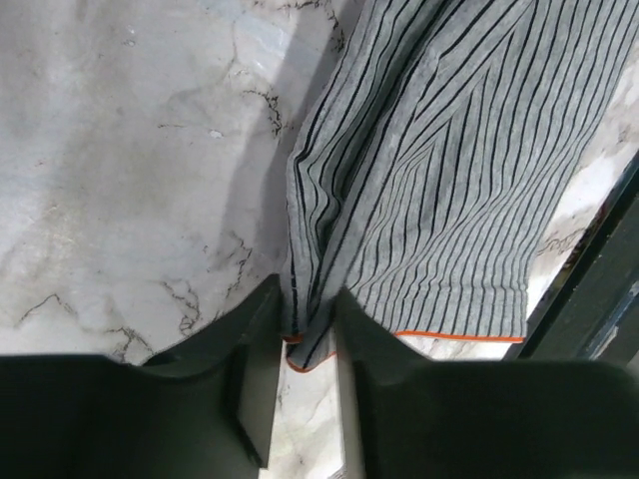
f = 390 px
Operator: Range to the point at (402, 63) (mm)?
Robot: Around 135 mm.
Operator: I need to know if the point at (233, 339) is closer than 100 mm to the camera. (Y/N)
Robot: Y
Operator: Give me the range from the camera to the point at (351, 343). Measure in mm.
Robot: About 87 mm.
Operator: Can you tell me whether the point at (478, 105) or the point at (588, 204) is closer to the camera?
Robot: The point at (478, 105) sits closer.
